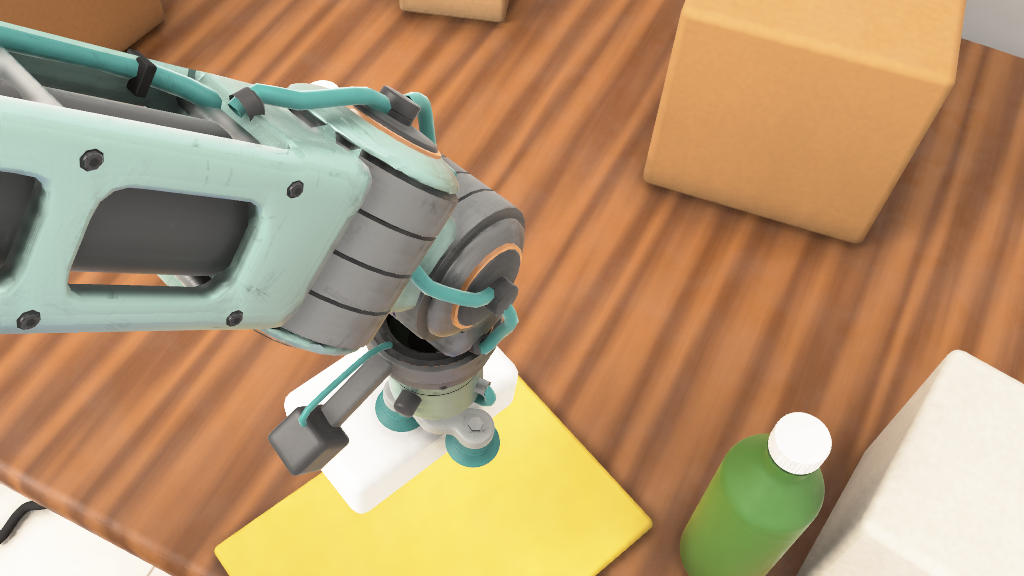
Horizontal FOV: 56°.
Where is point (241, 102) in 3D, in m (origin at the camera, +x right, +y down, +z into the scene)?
(-0.081, -0.056, 0.286)

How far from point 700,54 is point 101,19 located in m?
0.61

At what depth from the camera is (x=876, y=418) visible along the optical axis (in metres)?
0.82

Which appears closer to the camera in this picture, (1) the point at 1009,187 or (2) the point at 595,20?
(1) the point at 1009,187

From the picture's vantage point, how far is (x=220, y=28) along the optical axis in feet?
3.45

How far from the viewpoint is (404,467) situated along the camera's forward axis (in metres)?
0.57

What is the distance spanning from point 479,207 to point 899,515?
1.178 feet

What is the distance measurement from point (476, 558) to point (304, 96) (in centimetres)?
50.9

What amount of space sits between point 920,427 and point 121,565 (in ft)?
4.42

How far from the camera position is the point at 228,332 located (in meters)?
0.84

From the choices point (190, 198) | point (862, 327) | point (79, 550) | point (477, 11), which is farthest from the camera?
point (79, 550)

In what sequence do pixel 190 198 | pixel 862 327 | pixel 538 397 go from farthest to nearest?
pixel 862 327 > pixel 538 397 > pixel 190 198

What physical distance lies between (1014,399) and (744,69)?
33.3 centimetres

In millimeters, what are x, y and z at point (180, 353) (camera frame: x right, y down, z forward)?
(-288, 57, 829)

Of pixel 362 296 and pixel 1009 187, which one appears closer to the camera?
pixel 362 296

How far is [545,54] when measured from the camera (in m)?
1.05

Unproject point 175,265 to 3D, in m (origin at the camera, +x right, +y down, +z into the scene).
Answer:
(-0.098, -0.007, 0.279)

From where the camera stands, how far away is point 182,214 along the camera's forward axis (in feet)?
0.87

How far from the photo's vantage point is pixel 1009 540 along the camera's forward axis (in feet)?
1.89

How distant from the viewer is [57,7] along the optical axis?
0.92 metres

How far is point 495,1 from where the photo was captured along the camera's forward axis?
3.425 ft

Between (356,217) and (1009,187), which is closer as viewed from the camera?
(356,217)

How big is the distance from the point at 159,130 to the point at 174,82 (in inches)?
2.25
